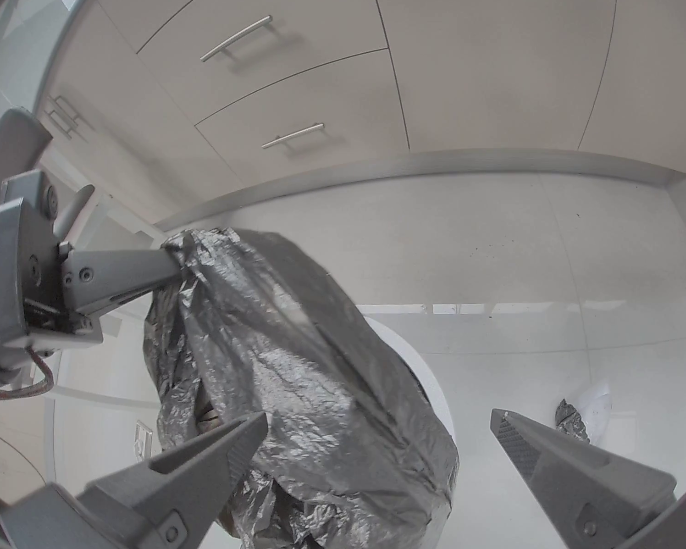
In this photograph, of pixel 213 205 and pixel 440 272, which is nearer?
pixel 440 272

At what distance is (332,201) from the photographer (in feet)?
2.163

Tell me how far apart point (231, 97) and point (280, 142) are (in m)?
0.143

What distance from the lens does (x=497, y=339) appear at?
13.84 inches

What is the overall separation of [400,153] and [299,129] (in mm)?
225

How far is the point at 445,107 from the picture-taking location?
371 millimetres

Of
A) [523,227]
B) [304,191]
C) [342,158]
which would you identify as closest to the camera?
[523,227]

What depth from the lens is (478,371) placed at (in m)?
0.340

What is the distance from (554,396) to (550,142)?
50.1 centimetres

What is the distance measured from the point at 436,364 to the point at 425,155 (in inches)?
18.55

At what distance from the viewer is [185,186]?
668mm

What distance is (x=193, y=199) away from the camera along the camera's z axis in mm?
724

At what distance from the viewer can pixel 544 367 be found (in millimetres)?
296

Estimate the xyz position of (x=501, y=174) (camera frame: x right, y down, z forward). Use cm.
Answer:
(39.5, -26.5, 50.4)

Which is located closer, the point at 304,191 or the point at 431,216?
the point at 431,216

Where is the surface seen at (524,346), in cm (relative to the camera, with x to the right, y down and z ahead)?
(31.3, 12.0, 32.7)

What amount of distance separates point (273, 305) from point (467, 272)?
42.5 centimetres

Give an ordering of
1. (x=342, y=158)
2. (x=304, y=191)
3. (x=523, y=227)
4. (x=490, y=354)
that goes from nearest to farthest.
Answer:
(x=490, y=354), (x=523, y=227), (x=342, y=158), (x=304, y=191)

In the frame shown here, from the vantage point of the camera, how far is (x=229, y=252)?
0.111 m

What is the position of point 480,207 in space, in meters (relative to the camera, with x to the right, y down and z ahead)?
(0.312, -0.162, 0.484)

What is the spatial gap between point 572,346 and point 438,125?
1.610ft

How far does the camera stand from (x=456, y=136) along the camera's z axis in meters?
0.419

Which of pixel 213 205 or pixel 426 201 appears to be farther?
pixel 213 205
